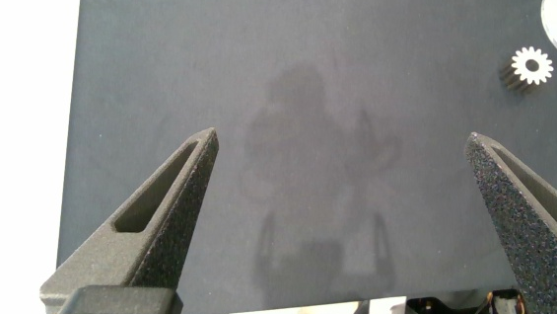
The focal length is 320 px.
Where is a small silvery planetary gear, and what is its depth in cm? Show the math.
Position in the image: (526, 71)
Edges: (513, 57), (539, 83)
Apparent size = √((539 − 513)² + (83 − 57)²) = 37 px
Actual size ≈ 3.8 cm
Distance = focal length × actual size ÷ apparent size = 320 × 3.8 ÷ 37 = 32.9 cm
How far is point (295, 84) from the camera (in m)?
0.35
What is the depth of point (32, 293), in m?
0.30
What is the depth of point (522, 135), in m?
0.34
